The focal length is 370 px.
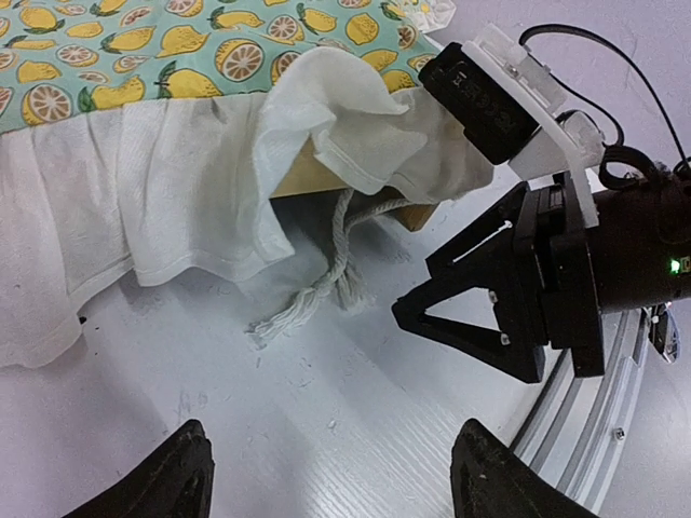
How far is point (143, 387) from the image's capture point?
16.0cm

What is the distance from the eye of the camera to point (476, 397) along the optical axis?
0.210 m

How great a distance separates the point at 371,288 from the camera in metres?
0.235

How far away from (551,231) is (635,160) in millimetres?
45

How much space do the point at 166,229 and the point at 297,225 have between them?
125 millimetres

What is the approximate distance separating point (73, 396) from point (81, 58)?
0.527 ft

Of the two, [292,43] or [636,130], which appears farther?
[636,130]

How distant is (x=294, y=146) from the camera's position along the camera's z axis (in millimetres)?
127

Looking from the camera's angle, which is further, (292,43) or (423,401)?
(423,401)

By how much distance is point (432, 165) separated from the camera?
0.179 m

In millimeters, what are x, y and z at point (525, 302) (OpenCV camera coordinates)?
(69, 18, 123)

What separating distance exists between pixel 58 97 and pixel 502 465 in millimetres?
175

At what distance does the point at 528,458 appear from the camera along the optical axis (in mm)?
184

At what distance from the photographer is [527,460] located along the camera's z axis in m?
0.183

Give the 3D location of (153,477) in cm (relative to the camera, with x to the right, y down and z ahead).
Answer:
(-3.9, 4.8, 6.2)

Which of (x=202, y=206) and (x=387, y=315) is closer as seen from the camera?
(x=202, y=206)

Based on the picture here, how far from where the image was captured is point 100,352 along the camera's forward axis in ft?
0.532
